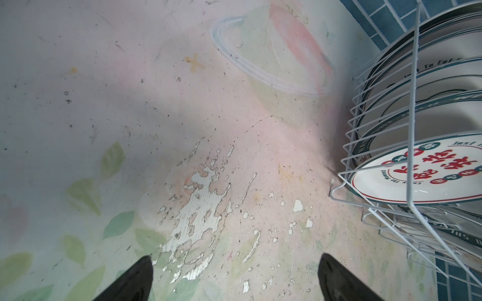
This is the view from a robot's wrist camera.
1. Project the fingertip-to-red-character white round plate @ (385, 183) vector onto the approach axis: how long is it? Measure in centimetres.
15.0 cm
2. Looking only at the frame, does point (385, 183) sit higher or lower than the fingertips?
higher
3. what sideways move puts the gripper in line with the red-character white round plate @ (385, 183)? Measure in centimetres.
23.0 cm right
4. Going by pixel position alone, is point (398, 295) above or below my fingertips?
below
